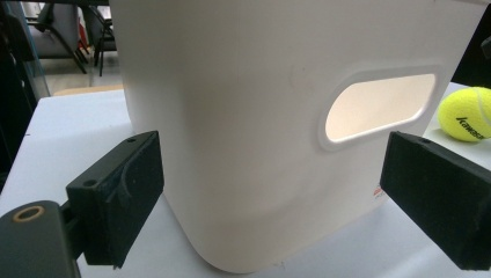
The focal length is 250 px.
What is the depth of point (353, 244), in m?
0.168
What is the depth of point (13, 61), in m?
0.693
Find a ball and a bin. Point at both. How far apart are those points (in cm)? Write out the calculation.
Ball: at (467, 115), depth ≈ 29.3 cm
Bin: at (278, 116), depth ≈ 9.7 cm
Difference in the image plane ≈ 25.0 cm
Depth difference = 29.3 − 9.7 = 19.6 cm
Distance = √(difference in the image plane² + depth difference²) = √(25.0² + 19.6²) = 31.8 cm
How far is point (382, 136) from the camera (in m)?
0.139
